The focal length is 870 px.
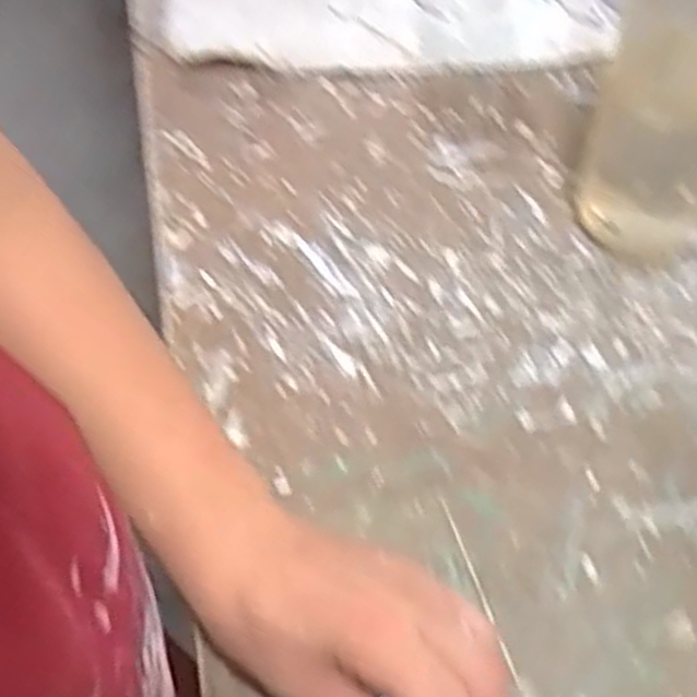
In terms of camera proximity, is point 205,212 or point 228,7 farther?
point 228,7

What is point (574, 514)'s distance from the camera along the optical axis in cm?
40.2

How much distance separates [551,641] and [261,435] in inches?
6.83

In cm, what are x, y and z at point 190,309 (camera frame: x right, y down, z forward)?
(-8.2, -1.9, 49.4)

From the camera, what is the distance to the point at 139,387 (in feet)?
1.16

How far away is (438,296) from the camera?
0.49 m

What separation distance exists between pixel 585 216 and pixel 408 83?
16.5 centimetres

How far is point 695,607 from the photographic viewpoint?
0.37 meters

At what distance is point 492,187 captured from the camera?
53.2 centimetres

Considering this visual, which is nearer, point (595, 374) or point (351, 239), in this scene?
point (595, 374)

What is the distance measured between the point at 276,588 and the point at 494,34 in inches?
17.84

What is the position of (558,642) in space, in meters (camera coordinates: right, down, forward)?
(0.093, 0.131, 0.366)

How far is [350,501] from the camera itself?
41.5 centimetres

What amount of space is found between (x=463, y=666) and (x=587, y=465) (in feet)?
0.50

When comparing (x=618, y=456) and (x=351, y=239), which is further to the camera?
(x=351, y=239)

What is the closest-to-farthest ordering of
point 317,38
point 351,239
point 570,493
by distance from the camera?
point 570,493 < point 351,239 < point 317,38

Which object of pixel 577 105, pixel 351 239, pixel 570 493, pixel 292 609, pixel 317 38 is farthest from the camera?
pixel 317 38

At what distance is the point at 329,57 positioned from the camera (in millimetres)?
617

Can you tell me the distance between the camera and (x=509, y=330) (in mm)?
469

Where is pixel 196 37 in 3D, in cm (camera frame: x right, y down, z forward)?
(-9.6, -20.3, 62.0)

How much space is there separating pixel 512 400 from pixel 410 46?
28.9cm

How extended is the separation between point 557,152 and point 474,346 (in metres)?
0.16

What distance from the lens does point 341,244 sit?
1.685ft
